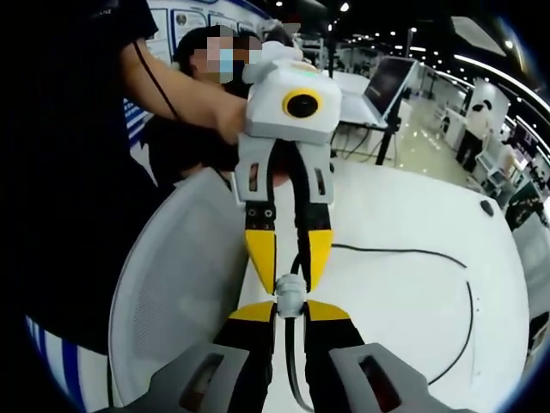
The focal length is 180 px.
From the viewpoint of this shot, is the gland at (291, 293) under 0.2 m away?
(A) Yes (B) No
A
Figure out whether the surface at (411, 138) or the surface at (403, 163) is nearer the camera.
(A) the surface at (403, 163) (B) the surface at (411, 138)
A
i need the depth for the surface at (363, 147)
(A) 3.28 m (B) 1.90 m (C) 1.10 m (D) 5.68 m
B
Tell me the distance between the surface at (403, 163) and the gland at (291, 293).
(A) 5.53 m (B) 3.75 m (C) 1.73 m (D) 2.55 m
D
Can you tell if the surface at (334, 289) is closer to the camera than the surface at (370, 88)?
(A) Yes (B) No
A
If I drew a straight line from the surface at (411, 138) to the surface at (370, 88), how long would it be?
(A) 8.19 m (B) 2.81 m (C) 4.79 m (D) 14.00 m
B
